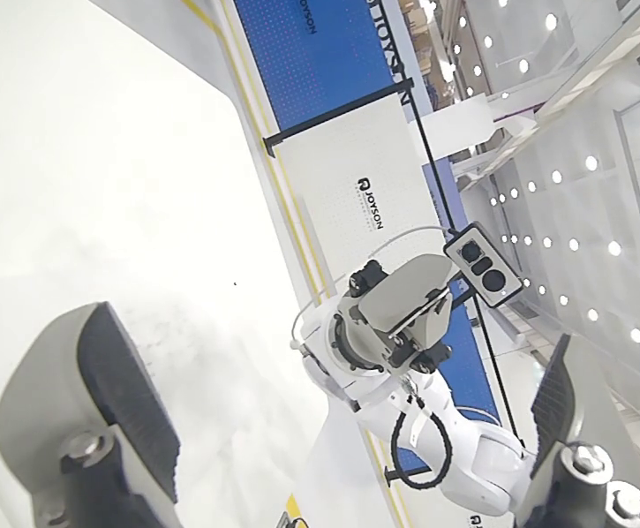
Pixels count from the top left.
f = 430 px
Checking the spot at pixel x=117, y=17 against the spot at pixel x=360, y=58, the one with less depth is the spot at pixel x=117, y=17.
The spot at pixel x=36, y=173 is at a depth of 32cm.
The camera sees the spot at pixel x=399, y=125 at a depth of 320cm.
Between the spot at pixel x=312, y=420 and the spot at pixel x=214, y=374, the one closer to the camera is the spot at pixel x=214, y=374.
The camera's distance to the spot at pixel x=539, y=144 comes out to 672cm.
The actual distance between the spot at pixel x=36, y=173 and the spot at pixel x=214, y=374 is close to 23cm.
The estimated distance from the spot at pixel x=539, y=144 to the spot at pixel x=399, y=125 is 467cm.
